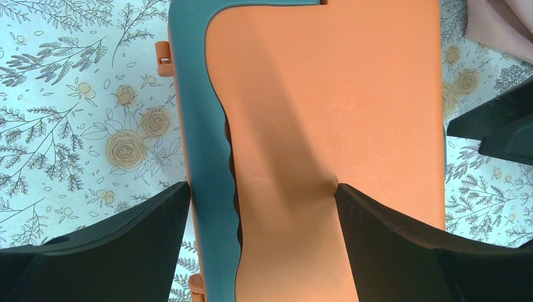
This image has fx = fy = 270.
Could you tell me how far to the left or right the pink garment seen at (500, 18) is from the fingers?
Answer:
Right by 27.5 centimetres.
Give me the depth of the pink garment seen at (500, 18).
Answer:
31.5 centimetres.
